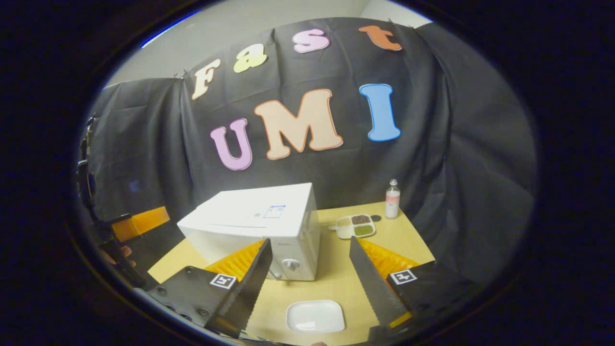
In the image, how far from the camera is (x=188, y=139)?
0.756 meters

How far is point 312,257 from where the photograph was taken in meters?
0.358

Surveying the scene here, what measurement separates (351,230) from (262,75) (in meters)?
0.913

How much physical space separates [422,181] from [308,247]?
0.690 m

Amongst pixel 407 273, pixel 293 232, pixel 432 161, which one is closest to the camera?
pixel 407 273

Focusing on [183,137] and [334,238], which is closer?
[334,238]

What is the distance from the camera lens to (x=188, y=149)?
784 mm

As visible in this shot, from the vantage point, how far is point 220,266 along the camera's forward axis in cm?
7.8

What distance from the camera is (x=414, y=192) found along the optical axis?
664 mm

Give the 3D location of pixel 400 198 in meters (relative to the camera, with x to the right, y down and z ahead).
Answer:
(0.477, 0.126, 0.685)

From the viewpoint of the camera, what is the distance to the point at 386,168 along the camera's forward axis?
2.124 ft

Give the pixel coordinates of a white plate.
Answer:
[315,315]

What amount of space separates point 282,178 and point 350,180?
1.067ft

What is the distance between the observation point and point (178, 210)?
751mm

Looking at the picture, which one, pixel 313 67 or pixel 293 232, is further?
pixel 313 67

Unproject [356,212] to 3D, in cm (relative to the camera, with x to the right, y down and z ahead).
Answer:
(23.0, 18.8, 68.5)

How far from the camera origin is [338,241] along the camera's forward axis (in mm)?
520

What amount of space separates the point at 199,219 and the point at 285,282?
0.347 m
